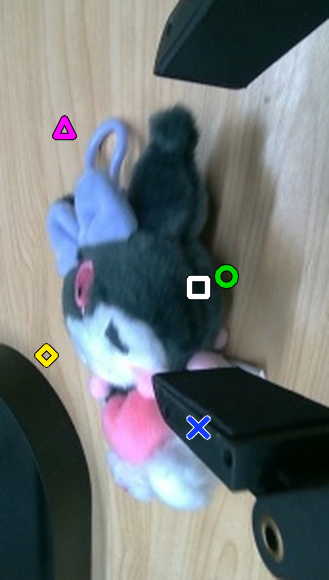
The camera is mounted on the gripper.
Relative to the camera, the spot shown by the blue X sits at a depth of 3 inches.
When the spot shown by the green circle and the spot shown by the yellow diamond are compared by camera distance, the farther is the spot shown by the yellow diamond.
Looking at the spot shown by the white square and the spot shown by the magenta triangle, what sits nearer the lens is the spot shown by the white square.
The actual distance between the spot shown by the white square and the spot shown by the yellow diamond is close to 6 inches.
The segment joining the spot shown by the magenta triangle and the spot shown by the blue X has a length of 7 inches.
